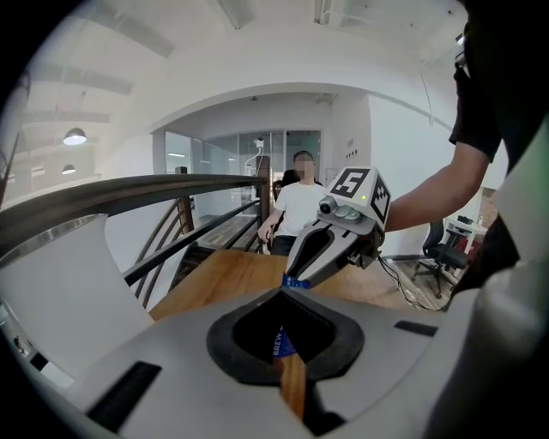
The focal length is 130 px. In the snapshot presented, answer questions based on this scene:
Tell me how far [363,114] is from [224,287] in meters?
2.199

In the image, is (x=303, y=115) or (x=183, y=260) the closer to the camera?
(x=183, y=260)

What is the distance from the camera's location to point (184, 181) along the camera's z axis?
14.72 inches

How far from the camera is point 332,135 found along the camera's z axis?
2616 millimetres

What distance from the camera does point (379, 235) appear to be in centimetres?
15.1

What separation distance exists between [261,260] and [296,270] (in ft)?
0.867

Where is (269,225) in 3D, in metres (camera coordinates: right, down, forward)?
(-0.062, 0.030, 1.035)

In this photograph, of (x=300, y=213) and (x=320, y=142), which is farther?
(x=320, y=142)

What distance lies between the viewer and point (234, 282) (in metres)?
0.321

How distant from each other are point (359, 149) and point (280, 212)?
143.1 cm

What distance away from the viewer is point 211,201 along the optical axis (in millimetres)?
3963

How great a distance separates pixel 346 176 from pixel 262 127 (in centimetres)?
362.4

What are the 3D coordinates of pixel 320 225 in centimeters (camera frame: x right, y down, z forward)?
(7.2, 0.6, 21.2)

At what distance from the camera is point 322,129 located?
2.661 metres

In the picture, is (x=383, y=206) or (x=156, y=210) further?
(x=156, y=210)

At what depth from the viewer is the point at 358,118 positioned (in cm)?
133.7

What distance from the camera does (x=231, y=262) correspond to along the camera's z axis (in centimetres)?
40.8
